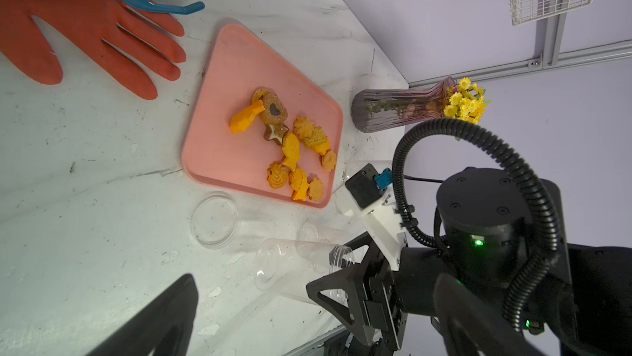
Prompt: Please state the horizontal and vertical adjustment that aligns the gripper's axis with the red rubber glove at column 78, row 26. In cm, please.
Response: 22.1 cm left, 8.8 cm up

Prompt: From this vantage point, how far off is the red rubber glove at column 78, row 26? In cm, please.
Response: 21.7 cm

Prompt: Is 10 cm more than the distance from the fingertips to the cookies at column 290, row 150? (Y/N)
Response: N

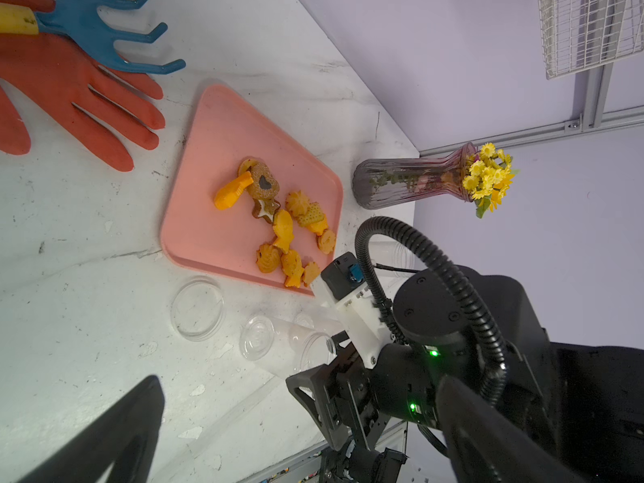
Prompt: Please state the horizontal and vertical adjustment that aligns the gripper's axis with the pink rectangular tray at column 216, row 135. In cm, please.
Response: 11.2 cm left, 3.8 cm up

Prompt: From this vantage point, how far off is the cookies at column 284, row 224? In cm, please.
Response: 41.4 cm

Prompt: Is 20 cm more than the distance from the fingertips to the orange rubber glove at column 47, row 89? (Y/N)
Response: N

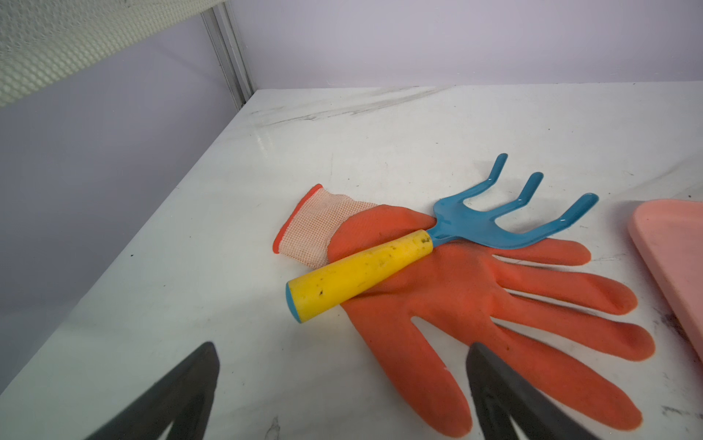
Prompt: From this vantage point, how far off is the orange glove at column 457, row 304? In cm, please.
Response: 14.4 cm

